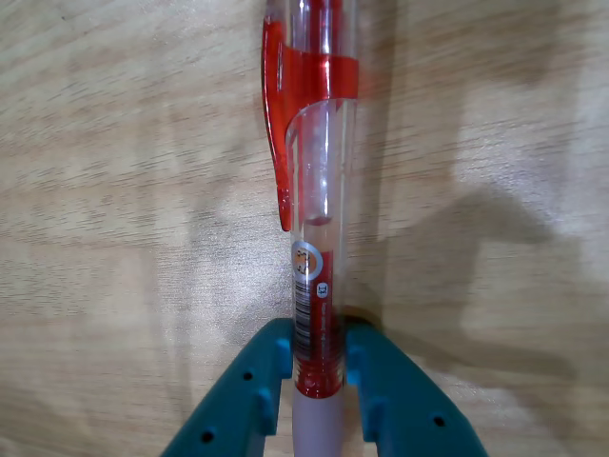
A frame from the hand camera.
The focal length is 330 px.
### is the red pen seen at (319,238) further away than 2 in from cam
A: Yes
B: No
A

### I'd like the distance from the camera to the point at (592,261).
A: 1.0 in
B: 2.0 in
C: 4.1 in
C

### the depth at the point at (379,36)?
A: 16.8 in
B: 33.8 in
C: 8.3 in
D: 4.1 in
D

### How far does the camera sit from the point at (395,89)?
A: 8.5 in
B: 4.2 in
B

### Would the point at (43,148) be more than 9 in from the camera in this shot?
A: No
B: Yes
A

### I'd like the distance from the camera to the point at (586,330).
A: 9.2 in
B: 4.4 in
B

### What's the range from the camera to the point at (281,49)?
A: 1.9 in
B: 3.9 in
B

